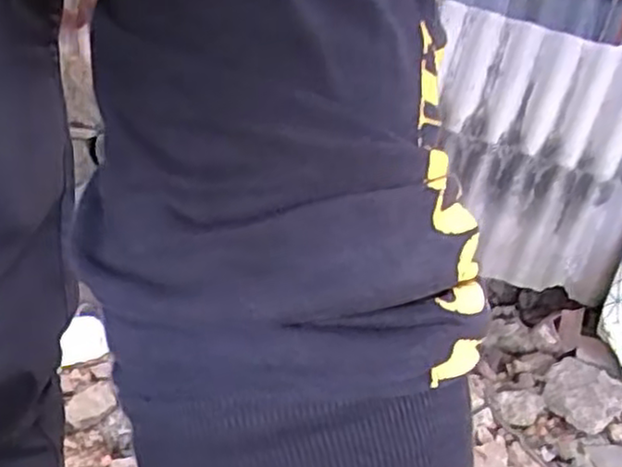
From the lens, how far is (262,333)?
0.513 feet

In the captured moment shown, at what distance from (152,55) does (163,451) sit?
0.317 ft

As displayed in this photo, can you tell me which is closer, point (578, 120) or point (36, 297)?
point (36, 297)

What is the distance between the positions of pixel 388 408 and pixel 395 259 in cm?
3.6

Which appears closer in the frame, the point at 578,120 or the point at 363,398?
the point at 363,398

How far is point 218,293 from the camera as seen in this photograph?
0.15 m

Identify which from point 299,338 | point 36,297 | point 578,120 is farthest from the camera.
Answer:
point 578,120

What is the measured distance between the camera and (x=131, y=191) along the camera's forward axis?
0.16 metres

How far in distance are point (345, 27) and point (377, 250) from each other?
1.88 inches

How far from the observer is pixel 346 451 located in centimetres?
16.6

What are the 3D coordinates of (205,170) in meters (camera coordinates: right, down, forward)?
(-0.022, -0.013, 0.152)

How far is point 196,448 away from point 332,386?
3.9cm

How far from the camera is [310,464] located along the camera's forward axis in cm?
16.7

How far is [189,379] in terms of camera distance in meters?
0.16

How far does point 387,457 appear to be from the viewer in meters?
0.17

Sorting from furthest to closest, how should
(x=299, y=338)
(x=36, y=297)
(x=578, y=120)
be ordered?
(x=578, y=120) > (x=36, y=297) > (x=299, y=338)

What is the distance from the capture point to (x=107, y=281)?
16.5 cm

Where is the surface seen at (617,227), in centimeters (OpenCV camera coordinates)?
(57.8, -1.0, 134.7)

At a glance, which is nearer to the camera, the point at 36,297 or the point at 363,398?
the point at 363,398

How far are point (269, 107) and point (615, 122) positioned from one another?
1289 millimetres

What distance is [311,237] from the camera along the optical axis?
154 mm

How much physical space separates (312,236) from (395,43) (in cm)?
4.8

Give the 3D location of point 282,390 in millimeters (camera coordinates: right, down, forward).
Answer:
(-6, 36, 162)
